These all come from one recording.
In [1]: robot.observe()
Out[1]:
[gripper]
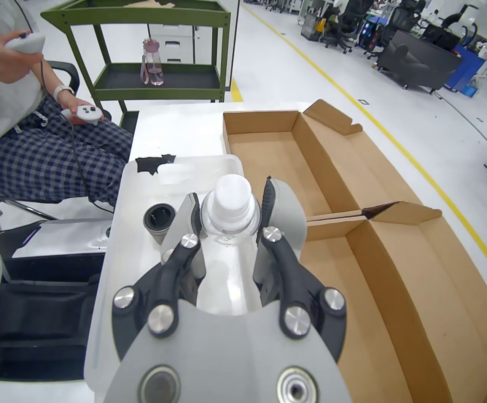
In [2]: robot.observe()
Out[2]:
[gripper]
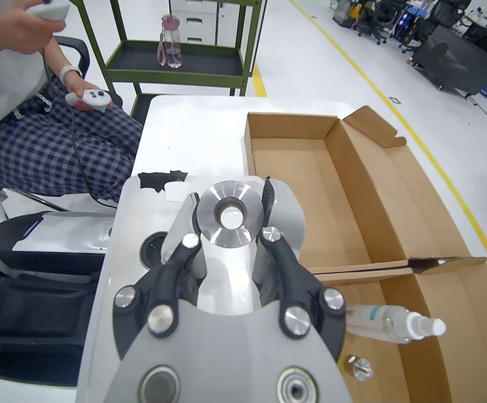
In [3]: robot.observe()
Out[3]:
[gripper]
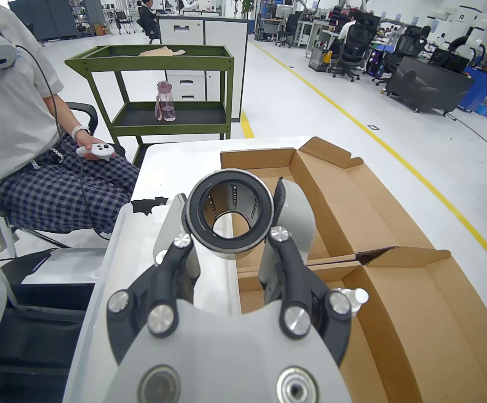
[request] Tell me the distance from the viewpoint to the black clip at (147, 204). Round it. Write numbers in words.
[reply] thirteen inches
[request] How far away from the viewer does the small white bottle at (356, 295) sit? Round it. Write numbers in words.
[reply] eight inches
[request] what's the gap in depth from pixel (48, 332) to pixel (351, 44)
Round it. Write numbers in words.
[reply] one hundred four inches
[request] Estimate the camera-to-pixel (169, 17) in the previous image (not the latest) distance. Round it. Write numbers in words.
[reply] thirty-one inches
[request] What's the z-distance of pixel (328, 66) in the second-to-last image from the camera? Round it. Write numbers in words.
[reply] eighty-two inches
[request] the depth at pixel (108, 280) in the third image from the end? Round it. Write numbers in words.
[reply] eight inches
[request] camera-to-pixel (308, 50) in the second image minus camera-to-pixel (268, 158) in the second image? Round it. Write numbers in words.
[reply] seventy-three inches
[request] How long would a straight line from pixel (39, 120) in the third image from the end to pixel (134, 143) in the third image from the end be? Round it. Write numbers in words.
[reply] thirteen inches
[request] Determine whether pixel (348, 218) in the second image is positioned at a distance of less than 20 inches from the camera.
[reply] yep
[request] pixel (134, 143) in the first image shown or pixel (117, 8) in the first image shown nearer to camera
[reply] pixel (134, 143) in the first image shown
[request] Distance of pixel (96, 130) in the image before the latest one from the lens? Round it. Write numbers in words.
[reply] twenty inches
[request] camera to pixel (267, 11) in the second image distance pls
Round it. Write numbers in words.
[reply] one hundred eighteen inches
